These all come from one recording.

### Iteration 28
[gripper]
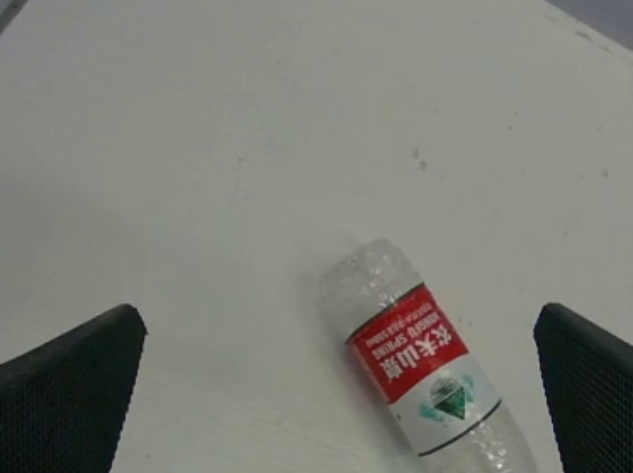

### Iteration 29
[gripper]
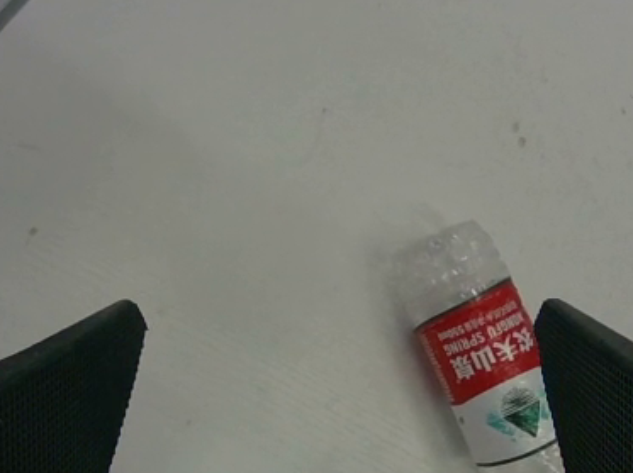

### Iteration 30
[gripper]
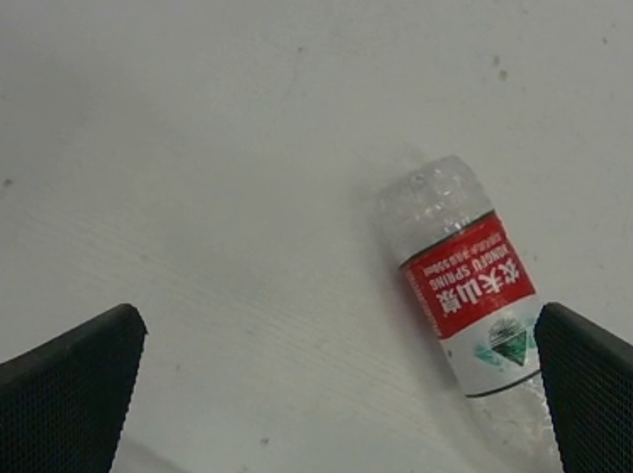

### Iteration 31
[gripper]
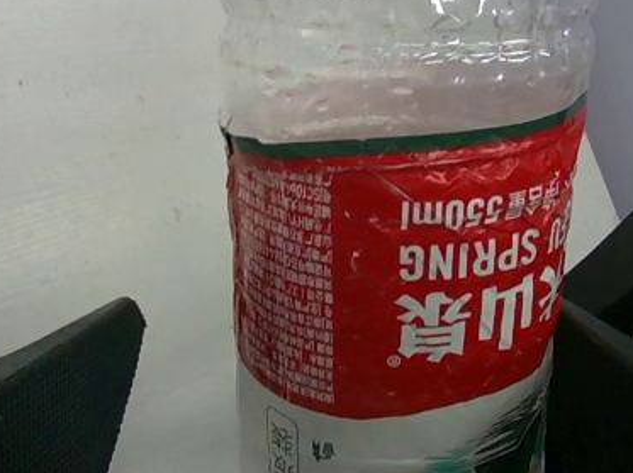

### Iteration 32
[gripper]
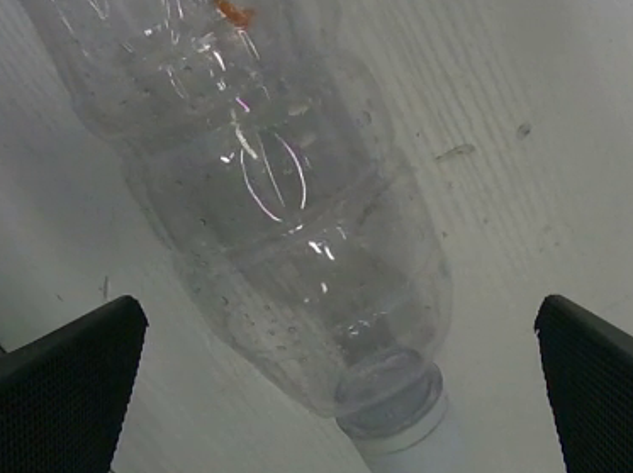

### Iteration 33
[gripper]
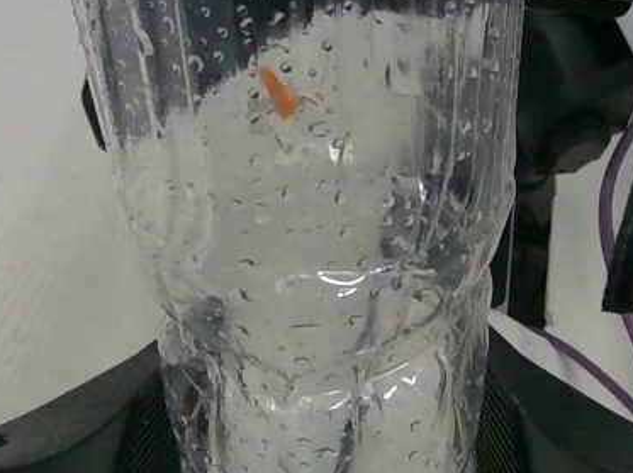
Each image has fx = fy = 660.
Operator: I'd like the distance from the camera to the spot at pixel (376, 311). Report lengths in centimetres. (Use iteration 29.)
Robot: 39.6 centimetres
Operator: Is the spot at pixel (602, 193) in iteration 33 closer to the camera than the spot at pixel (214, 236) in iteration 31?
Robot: no
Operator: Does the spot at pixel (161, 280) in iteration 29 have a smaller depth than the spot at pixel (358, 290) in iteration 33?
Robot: no
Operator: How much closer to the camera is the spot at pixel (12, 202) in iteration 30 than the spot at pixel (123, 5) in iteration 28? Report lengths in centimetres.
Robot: 13.6 centimetres
